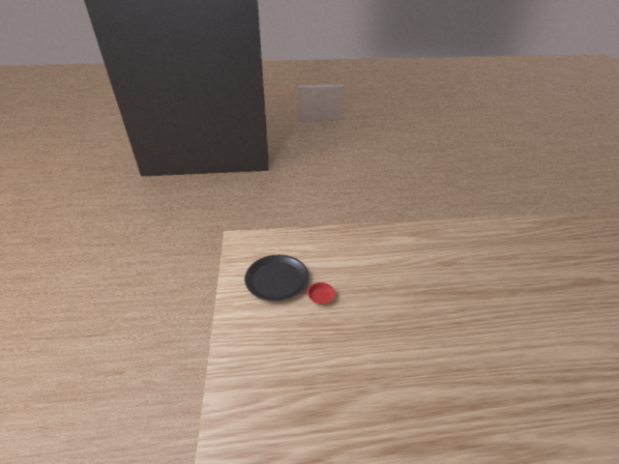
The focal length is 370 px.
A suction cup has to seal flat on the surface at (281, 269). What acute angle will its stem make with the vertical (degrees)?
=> 0 deg
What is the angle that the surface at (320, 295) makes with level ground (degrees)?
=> 1 deg
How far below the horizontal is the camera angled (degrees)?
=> 39 deg
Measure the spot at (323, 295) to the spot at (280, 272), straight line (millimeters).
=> 113 millimetres
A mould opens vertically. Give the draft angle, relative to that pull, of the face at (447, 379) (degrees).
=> 90 deg
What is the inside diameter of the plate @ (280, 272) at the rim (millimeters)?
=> 132 millimetres
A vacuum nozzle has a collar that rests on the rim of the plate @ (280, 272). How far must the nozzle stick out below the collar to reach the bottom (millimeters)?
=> 8 millimetres
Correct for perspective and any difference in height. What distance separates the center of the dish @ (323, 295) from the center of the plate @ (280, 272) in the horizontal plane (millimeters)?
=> 105 millimetres
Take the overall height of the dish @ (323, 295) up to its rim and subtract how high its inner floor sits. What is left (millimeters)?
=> 10 millimetres
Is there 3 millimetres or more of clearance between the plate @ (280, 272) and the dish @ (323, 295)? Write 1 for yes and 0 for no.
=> 1
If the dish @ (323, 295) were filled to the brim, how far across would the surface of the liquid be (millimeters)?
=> 52 millimetres
